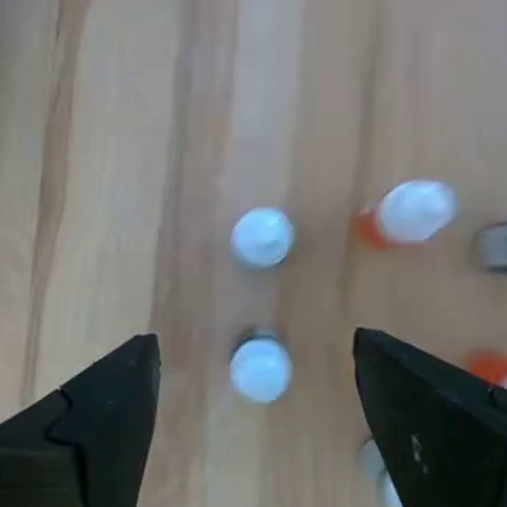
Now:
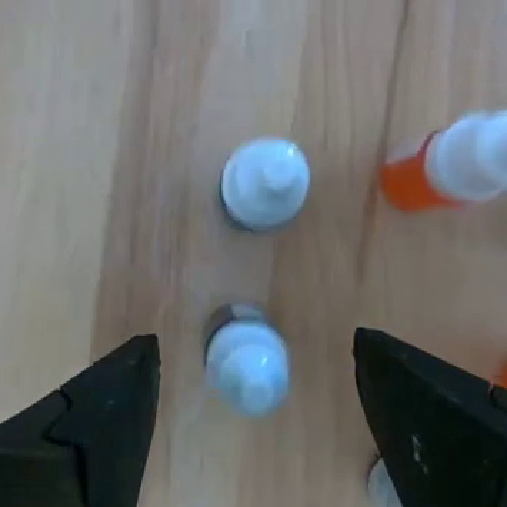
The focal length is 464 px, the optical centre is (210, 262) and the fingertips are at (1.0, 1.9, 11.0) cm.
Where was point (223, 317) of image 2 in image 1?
[245, 337]
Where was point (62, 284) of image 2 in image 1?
[124, 315]
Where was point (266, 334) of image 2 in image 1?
[274, 348]
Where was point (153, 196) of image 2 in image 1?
[187, 249]
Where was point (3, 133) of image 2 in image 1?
[80, 211]
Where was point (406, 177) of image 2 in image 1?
[367, 227]
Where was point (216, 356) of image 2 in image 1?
[234, 361]
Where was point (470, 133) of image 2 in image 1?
[400, 199]
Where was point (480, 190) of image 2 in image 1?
[414, 236]
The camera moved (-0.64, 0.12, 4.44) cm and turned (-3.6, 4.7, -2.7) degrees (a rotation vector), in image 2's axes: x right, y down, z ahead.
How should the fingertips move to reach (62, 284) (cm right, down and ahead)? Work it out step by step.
Same point in image 1: (124, 315)
Lens distortion: small
Without the rotation = (124, 315) rotated by (3.6, -4.7, 2.7) degrees = (83, 281)
Parallax in x = 83 - 62 = 21 px
Pixels from centre = 83 - 210 = -127 px
Depth = (focal length · move right - pixels from centre · move ahead) / parallax = (464 · (-0.64) - (-127) · 4.44) / 21 = (-296.96 - (-563.88)) / 21 = 266.92 / 21 = 12.7 cm
Right of the camera = (x - centre x) · depth / focal length = (62 - 210) · 12.7 / 464 = -4.1 cm
Down from the camera = (y - centre y) · depth / focal length = (284 - 262) · 12.7 / 464 = 0.6 cm
Offset = (right, down, depth) - fingertips = (-4.1, 0.6, 12.7) - (1.0, 1.9, 11.0) = (-5.1, -1.3, 1.7) cm
Between the fingers? no
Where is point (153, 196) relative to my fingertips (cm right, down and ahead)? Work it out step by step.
Same point in image 1: (187, 249)
Lens distortion: small
Without the rotation = (187, 249) rotated by (3.6, -4.7, 2.7) degrees = (150, 218)
Parallax in y = 218 - 196 = 22 px
Pixels from centre = 218 - 262 = -44 px
Depth = (focal length · move down - pixels from centre · move ahead) / parallax = (464 · 0.12 - (-44) · 4.44) / 22 = (55.68 - (-195.36)) / 22 = 251.04 / 22 = 11.4 cm
Right of the camera = (x - centre x) · depth / focal length = (153 - 210) · 11.4 / 464 = -1.4 cm
Down from the camera = (y - centre y) · depth / focal length = (196 - 262) · 11.4 / 464 = -1.6 cm
Offset = (right, down, depth) - fingertips = (-1.4, -1.6, 11.4) - (1.0, 1.9, 11.0) = (-2.4, -3.5, 0.4) cm
Between the fingers? no
